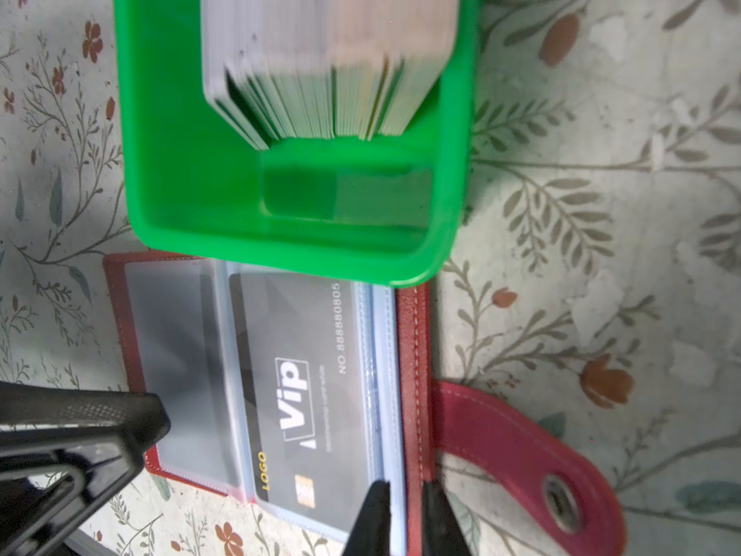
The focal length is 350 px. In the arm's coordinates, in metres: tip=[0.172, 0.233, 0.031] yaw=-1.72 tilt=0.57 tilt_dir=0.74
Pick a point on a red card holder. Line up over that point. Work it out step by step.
Red card holder: at (417, 375)
Spot straight below the gripper: (425, 469)
Offset right in the picture ≈ -0.002 m
Offset up in the picture ≈ 0.028 m
Picture right, in the arm's axes = (cos(yaw), sin(yaw)) = (cos(-1.72), sin(-1.72)) = (-0.149, -0.989)
Picture up, in the arm's axes = (-sin(yaw), cos(yaw)) = (0.989, -0.149)
Move = offset right · picture right + offset up · picture up = -0.002 · (-0.149, -0.989) + 0.028 · (0.989, -0.149) = (0.028, -0.002) m
Target = tip + move = (0.172, 0.233) + (0.028, -0.002) = (0.200, 0.231) m
Length of the move = √(0.028² + (-0.002)²) = 0.028 m
Lined up before moving (within 0.02 m)? 0.028 ≥ 0.02, so no
